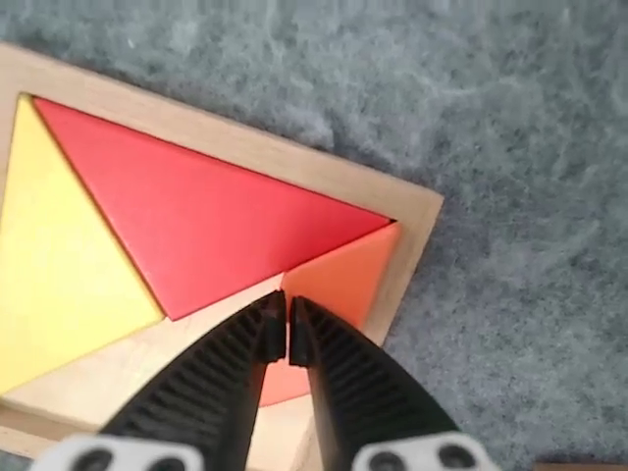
the large yellow triangle at pixel column 59, row 266 depth (centimeters):
13
farther of the large red triangle at pixel column 217, row 226 and point column 621, row 432:
point column 621, row 432
sensor-to-square wooden tray at pixel column 412, row 246 distance (centimeters):
12
the large yellow triangle at pixel column 59, row 266 / point column 584, row 235 distance (centimeters):
15
sensor-to-point column 103, row 89 distance (centimeters):
11
